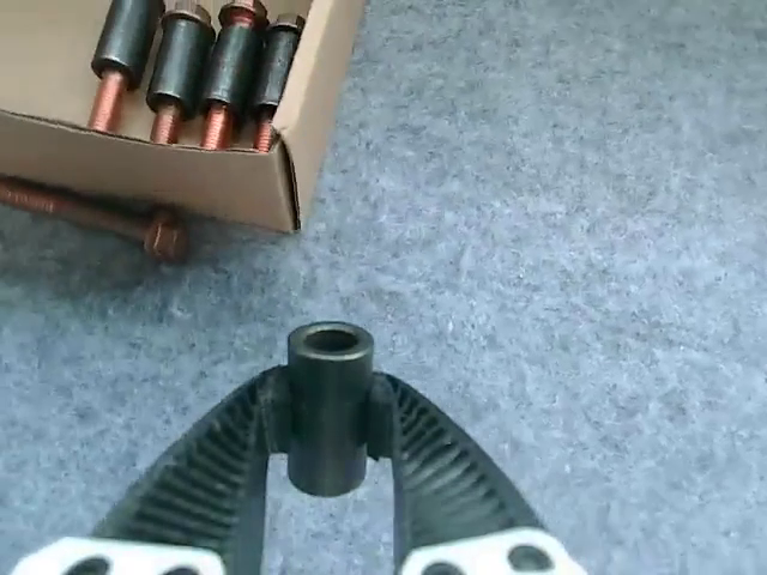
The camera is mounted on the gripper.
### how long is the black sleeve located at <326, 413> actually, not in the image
approximately 40mm

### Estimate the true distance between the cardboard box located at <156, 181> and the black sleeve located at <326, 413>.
approximately 101mm

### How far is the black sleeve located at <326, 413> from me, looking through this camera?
approximately 115mm

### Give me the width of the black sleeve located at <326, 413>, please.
approximately 17mm

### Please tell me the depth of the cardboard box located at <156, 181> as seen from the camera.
approximately 170mm

